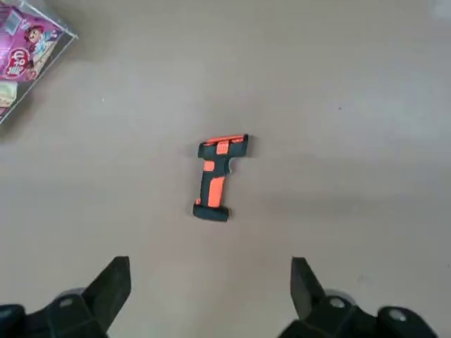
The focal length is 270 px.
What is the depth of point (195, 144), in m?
0.60
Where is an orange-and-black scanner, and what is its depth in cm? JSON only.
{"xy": [216, 151], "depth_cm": 57.4}
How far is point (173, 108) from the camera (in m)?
0.59
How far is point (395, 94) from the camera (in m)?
0.57
